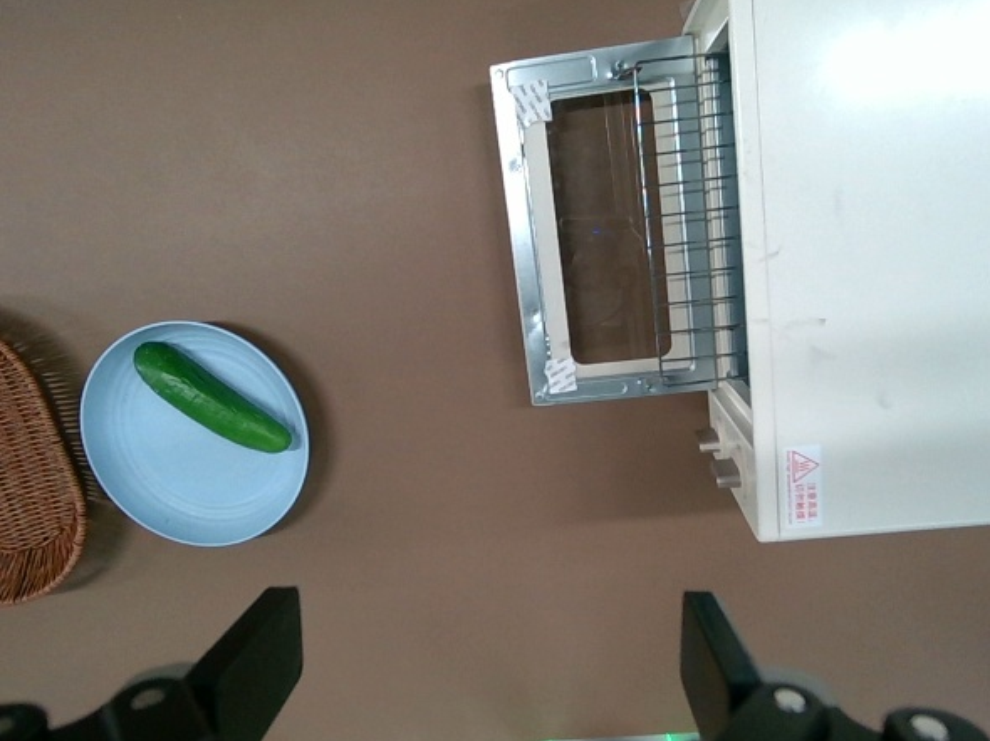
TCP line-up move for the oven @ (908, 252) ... Right: 22 cm, up: 9 cm.
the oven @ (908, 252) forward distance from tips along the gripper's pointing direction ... 23 cm.
